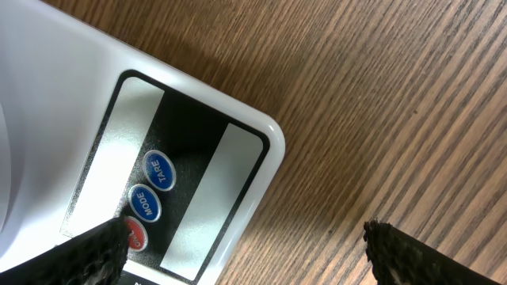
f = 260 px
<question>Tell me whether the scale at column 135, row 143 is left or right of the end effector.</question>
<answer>Left</answer>
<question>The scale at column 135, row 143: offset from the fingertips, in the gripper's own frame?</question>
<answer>4.0 cm left, 3.3 cm up and 0.9 cm forward</answer>
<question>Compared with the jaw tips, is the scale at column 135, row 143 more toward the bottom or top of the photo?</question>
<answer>Top</answer>
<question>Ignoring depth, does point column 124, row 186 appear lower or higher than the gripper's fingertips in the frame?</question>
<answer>Higher</answer>
